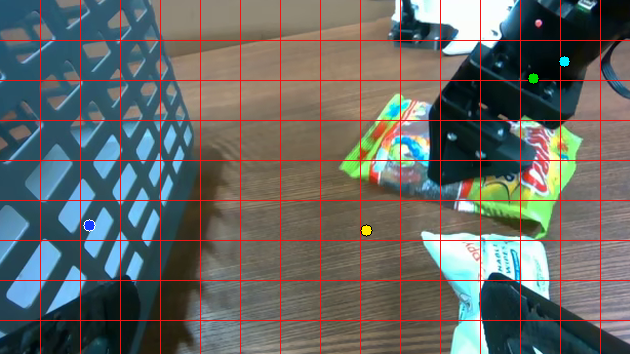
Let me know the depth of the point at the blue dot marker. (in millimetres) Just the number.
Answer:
169
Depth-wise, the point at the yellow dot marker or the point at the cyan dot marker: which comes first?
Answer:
point at the cyan dot marker
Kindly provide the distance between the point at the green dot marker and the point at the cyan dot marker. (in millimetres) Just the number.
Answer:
16
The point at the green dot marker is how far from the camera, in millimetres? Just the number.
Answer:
197
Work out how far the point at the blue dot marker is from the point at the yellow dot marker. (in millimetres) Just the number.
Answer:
189
